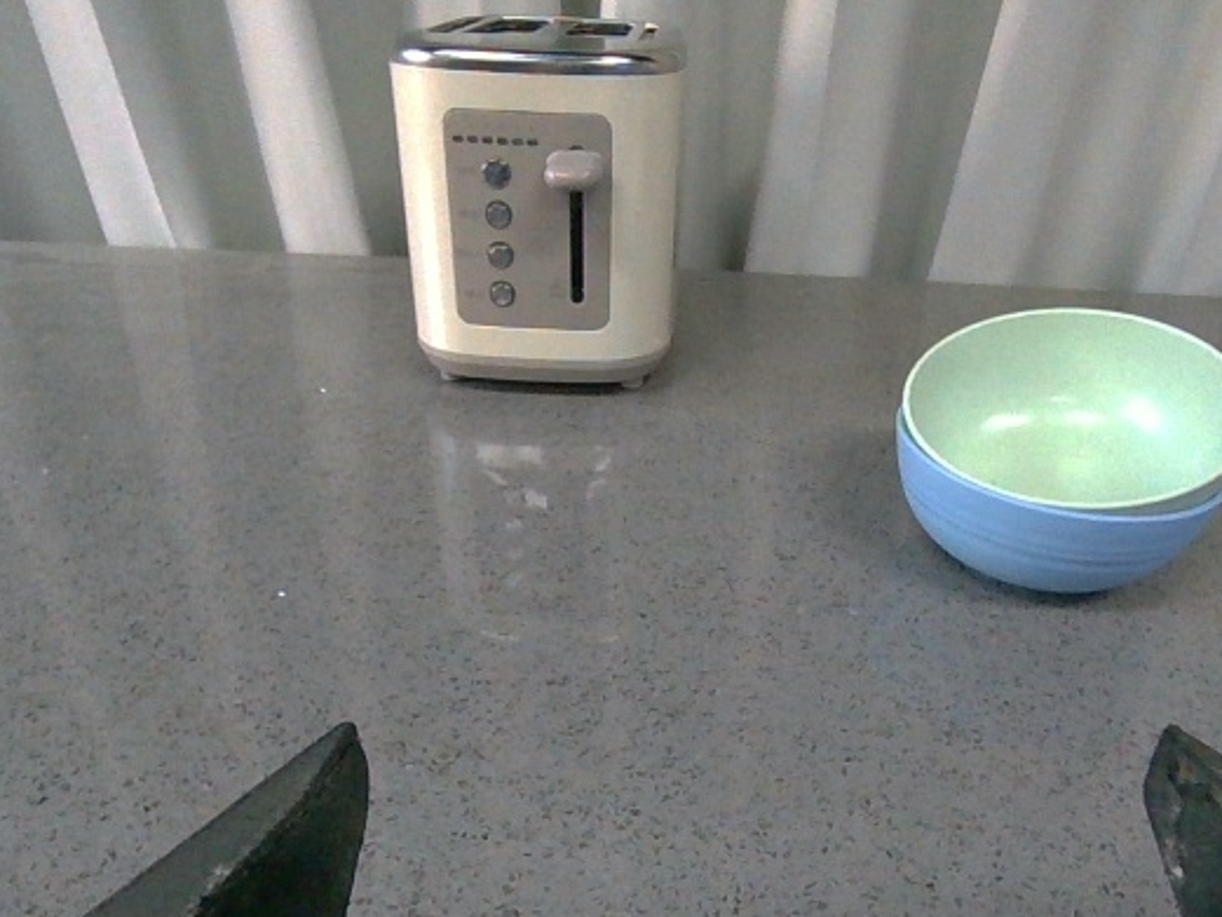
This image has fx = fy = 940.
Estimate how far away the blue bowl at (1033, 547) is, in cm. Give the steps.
Real size ≈ 10.9 cm
Edges: (903, 487), (1185, 547)
Size in pixels = √((1185 - 903)² + (547 - 487)²) = 288 px
Distance from the camera = focal length × real size / size in pixels = 940 × 10.9 / 288 = 35.6 cm
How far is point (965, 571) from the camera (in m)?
0.406
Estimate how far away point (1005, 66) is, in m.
0.689
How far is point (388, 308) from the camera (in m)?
0.675
